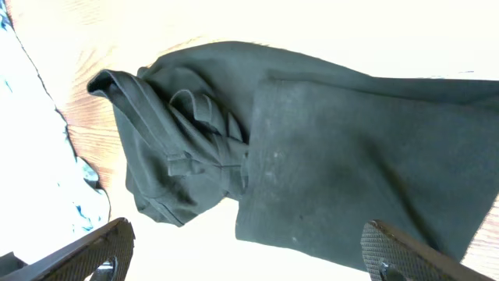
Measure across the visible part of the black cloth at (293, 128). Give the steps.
Real span: about 18.5 cm
Edge pixels: (276, 245), (305, 55)
Span in pixels = sqrt((305 - 276)^2 + (245 - 55)^2) = 192 px
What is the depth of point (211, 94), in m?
0.260
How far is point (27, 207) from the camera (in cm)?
64.6
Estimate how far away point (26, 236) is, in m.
0.700
